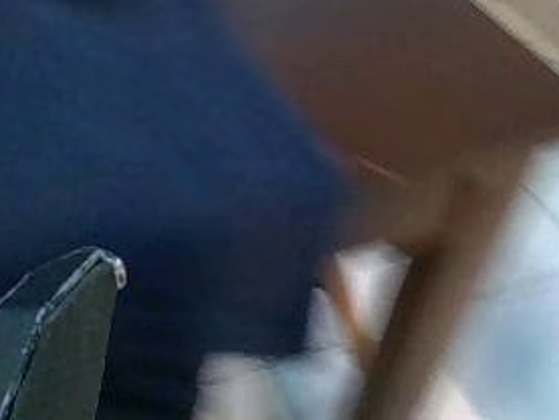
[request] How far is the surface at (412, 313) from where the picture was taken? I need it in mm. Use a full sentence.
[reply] In camera coordinates, the surface at (412, 313) has a depth of 511 millimeters.
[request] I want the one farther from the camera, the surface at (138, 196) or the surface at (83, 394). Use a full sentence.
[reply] Between the surface at (138, 196) and the surface at (83, 394), the object deeper in the scene is the surface at (138, 196).
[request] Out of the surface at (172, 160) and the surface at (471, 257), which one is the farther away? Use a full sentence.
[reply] When the surface at (172, 160) and the surface at (471, 257) are compared by camera distance, the farther is the surface at (471, 257).
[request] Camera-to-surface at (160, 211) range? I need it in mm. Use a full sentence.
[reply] The range from the camera to the surface at (160, 211) is 301 millimeters.
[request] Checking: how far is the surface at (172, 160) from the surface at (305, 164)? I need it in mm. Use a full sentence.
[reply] The segment joining the surface at (172, 160) and the surface at (305, 164) has a length of 57 millimeters.
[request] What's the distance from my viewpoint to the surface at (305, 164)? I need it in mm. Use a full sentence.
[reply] From the viewpoint of this photo, the surface at (305, 164) is 343 millimeters away.
